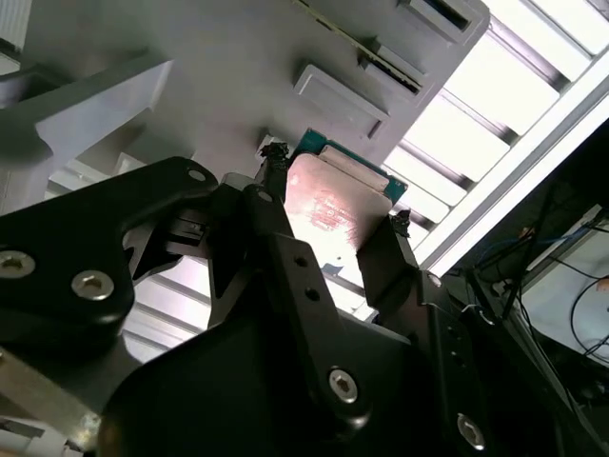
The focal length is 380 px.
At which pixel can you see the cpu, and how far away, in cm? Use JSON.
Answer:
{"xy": [333, 204], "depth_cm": 14.4}

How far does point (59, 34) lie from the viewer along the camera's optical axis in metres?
0.212

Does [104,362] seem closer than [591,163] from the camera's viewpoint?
Yes

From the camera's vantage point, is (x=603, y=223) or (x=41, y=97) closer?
(x=41, y=97)

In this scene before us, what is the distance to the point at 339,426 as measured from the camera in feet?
0.189

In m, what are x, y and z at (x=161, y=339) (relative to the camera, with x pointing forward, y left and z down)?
(0.355, 0.134, 0.106)

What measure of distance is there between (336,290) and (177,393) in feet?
0.876

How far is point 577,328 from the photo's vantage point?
1317mm

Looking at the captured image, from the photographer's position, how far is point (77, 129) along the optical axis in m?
0.145

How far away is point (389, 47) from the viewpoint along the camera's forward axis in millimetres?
210

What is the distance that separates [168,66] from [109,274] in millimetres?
187

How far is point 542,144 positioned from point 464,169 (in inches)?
2.00

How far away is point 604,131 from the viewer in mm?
1018

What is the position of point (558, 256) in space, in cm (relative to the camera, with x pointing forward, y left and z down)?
(114.3, -78.0, 9.1)

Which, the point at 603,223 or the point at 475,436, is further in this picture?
the point at 603,223

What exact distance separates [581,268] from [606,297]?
181 mm

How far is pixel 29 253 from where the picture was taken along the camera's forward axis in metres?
0.064

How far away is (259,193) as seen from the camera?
4.43 inches
